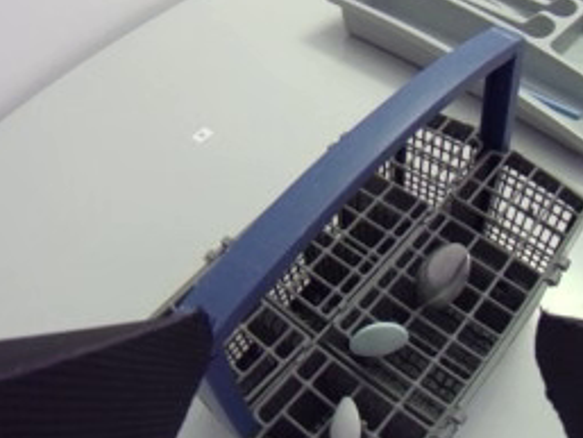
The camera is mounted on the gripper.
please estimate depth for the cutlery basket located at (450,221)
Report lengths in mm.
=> 266 mm.
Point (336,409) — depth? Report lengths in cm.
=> 19.7 cm.
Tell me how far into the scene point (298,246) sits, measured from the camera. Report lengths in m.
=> 0.162 m.
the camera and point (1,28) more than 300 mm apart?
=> Yes.
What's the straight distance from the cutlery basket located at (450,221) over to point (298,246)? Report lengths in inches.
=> 5.2 in.
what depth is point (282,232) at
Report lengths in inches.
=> 6.4 in.
